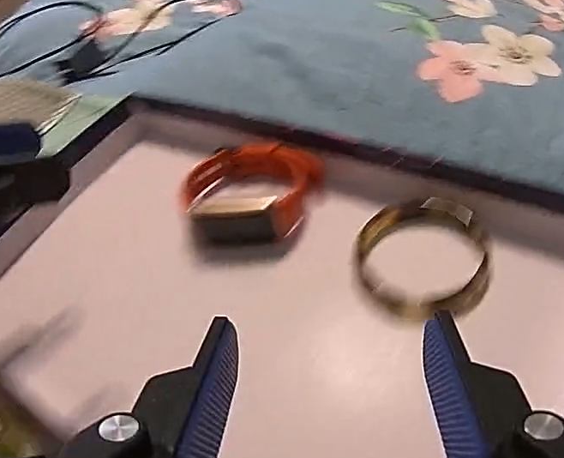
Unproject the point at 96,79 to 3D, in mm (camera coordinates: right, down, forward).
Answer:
(-246, -192, 641)

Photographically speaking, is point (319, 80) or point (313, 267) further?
point (319, 80)

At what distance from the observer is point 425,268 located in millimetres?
230

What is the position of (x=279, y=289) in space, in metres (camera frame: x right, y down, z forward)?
(-0.001, 0.027, 0.237)

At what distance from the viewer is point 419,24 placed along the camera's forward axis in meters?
0.48

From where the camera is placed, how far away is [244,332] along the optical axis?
225 mm

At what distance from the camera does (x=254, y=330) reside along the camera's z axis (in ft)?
0.74

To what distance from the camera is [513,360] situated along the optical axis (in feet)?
0.63

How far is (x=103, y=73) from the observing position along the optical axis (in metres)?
0.66

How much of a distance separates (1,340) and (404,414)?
0.656ft

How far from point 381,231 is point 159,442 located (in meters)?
0.18

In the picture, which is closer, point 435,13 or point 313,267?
point 313,267

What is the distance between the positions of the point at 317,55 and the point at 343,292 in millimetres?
322

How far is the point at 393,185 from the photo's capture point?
25.5 cm

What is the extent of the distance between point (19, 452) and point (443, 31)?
1.608 ft

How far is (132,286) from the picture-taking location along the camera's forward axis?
0.833 feet

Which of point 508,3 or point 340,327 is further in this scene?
point 508,3
